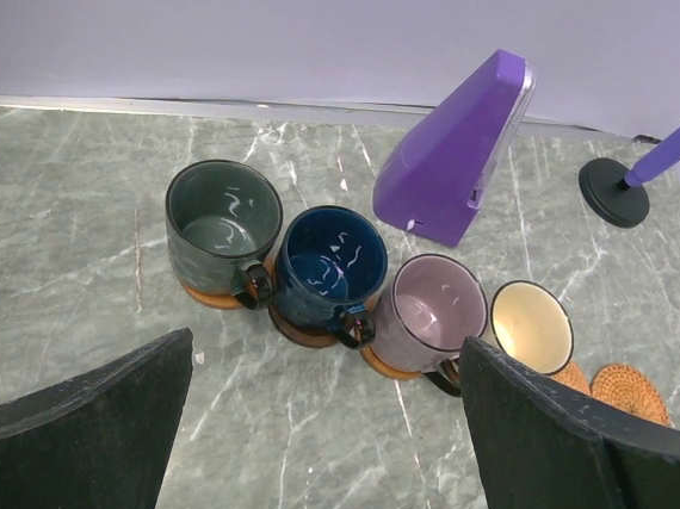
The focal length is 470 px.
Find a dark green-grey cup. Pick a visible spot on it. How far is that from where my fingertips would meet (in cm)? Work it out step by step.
Where the fingertips would meet: at (324, 344), depth ≈ 14.9 cm
Dark green-grey cup: at (223, 209), depth ≈ 42.1 cm
Forward = object depth − fingertip depth = 42.1 − 14.9 = 27.2 cm
Right of the fingertips ≈ -10.2 cm
Down from the fingertips ≈ -9.0 cm
Total distance = √(forward² + right² + down²) = √(27.2² + (-10.2)² + (-9.0)²) = 30.4 cm
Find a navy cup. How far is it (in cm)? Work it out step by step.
Pixel: (333, 255)
Edges: (320, 332), (341, 207)
Apparent span = √((341 − 320)² + (332 − 207)²) = 127 px
Actual span ≈ 11.3 cm
Depth = focal length × actual span ÷ apparent span = 470 × 11.3 ÷ 127 = 41.8 cm
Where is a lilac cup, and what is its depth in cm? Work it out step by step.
Pixel: (431, 306)
Edges: (387, 365), (466, 270)
Apparent span = √((466 − 387)² + (365 − 270)²) = 124 px
Actual span ≈ 11.4 cm
Depth = focal length × actual span ÷ apparent span = 470 × 11.4 ÷ 124 = 43.2 cm
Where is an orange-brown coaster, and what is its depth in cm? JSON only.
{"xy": [622, 386], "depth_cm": 53.5}
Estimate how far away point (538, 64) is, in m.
0.607
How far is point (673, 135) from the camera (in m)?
0.557
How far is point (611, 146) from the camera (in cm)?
74.2
